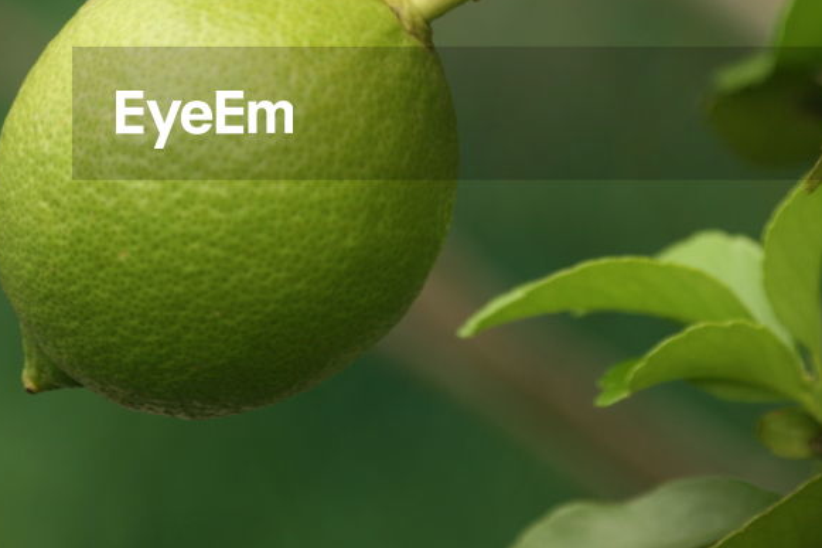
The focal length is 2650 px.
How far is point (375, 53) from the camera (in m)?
0.350
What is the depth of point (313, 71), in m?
0.343
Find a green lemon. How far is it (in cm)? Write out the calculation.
Position in the image: (212, 204)
Edges: (24, 381), (396, 0)
Size in the image = √((396 - 24)² + (381 - 0)²) = 532 px
Real size ≈ 6.9 cm
Depth = focal length · real size / size in the image = 2650 · 6.9 / 532 = 34.4 cm
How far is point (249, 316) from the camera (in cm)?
34.0
